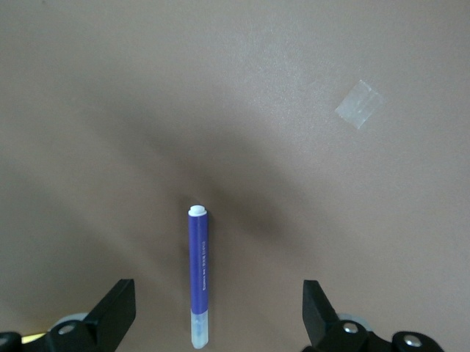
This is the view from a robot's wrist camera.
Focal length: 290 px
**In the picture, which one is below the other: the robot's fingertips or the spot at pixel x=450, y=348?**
the spot at pixel x=450, y=348

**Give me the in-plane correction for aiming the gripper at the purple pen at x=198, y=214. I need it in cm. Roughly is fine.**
left: 2 centimeters, up: 3 centimeters

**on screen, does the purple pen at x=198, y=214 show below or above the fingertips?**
above

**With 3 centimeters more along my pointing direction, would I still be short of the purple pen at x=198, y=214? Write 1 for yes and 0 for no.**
1

